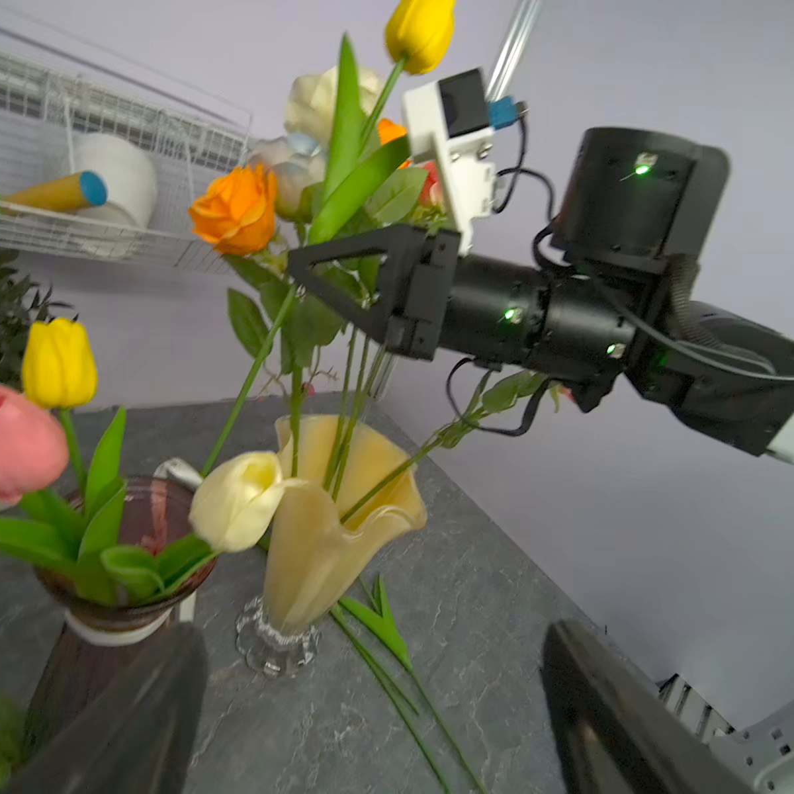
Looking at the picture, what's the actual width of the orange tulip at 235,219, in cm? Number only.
6.1
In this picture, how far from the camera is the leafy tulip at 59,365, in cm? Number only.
23.1
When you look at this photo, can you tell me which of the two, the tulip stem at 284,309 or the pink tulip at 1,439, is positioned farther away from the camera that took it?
tulip stem
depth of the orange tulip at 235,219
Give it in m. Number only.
0.323
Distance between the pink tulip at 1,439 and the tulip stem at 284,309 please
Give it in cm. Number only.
20.8
